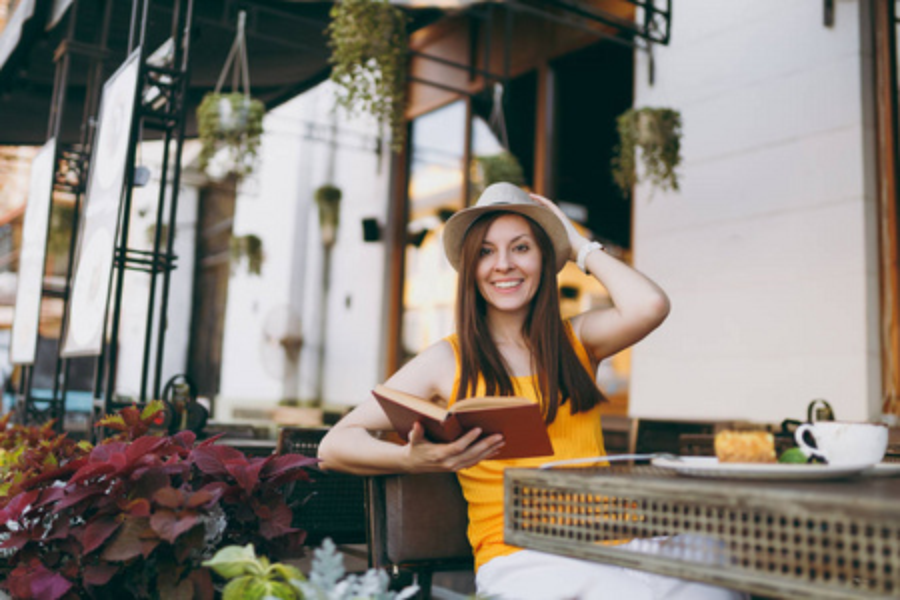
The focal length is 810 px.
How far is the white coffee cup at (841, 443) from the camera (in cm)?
106.0
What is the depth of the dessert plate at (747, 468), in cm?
96.1
